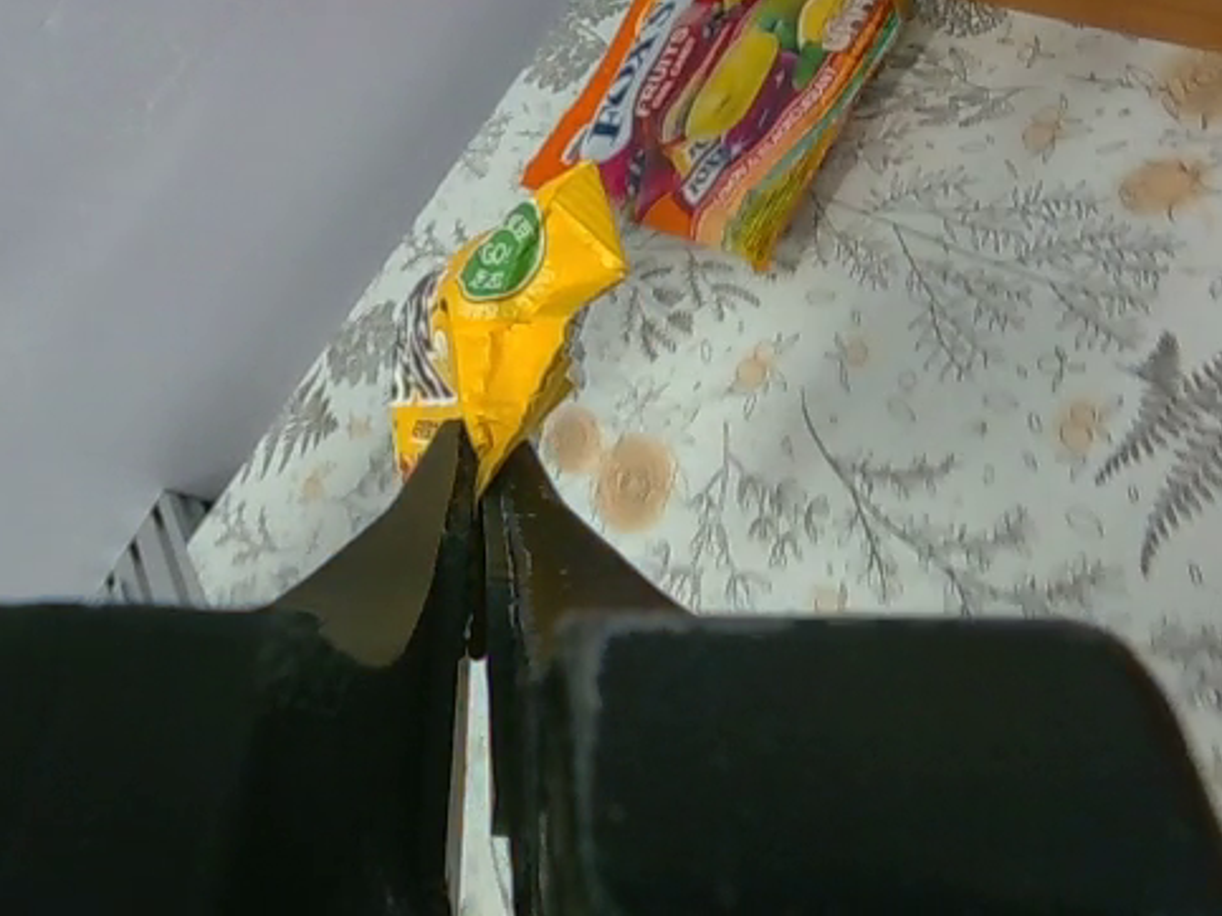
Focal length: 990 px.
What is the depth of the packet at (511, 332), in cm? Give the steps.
Real size: about 2.3 cm
Edge pixels: (443, 270), (570, 386)
Apparent size = sqrt((570 - 443)^2 + (386 - 270)^2) = 172 px
Distance = focal length * real size / apparent size = 990 * 2.3 / 172 = 13.2 cm
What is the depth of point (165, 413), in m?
0.638
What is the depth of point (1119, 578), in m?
0.274
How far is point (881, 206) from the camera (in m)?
0.374
